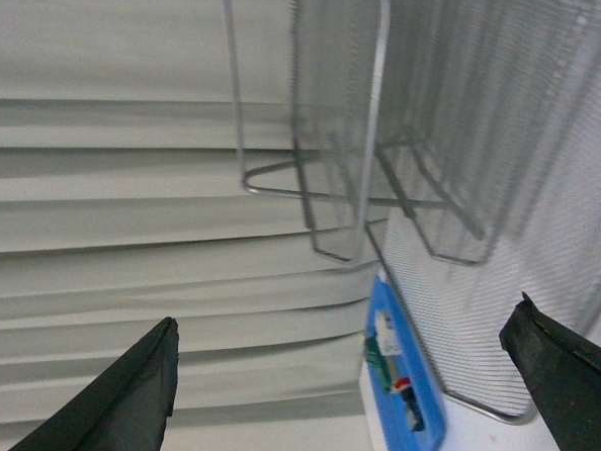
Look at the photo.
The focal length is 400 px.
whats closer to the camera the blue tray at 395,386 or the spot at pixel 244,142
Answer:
the spot at pixel 244,142
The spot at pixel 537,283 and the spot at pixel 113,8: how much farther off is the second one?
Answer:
approximately 5.2 in
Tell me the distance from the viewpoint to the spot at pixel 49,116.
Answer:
approximately 21.8 in
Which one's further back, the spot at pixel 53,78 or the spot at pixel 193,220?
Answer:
the spot at pixel 193,220
